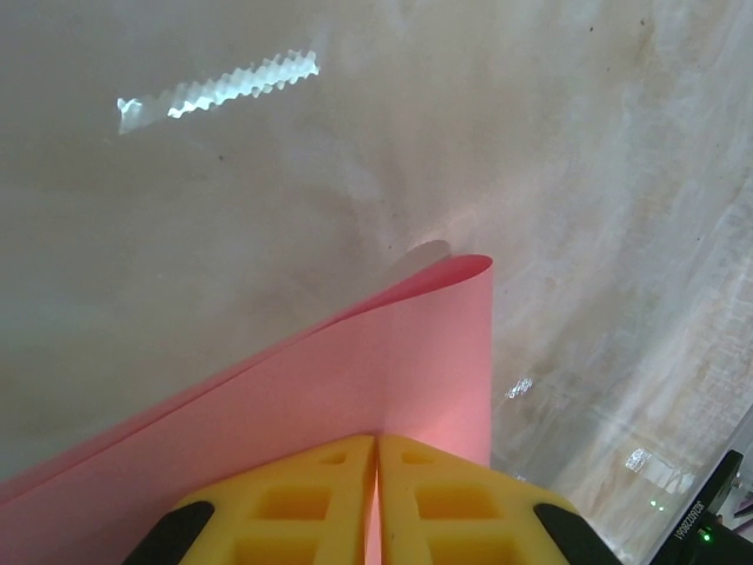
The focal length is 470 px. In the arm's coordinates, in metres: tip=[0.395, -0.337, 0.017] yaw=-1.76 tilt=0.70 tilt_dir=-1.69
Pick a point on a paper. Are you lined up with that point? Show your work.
Paper: pixel (412, 365)
Spot straight below the gripper: (372, 455)
Gap right in the image: about 0.009 m
Gap up in the image: about 0.019 m
Image right, in the arm's axes = (cos(yaw), sin(yaw)) = (cos(-1.76), sin(-1.76)) = (-0.188, -0.982)
Image up, in the arm's axes = (-sin(yaw), cos(yaw)) = (0.982, -0.188)
Move = gap right * image right + gap up * image up = 0.009 * (-0.188, -0.982) + 0.019 * (0.982, -0.188) = (0.017, -0.012) m
New position = tip + move = (0.395, -0.337) + (0.017, -0.012) = (0.412, -0.349) m
Distance to move = sqrt(0.017^2 + (-0.012)^2) = 0.021 m
Lined up (within 0.02 m)? 0.021 >= 0.02, so no
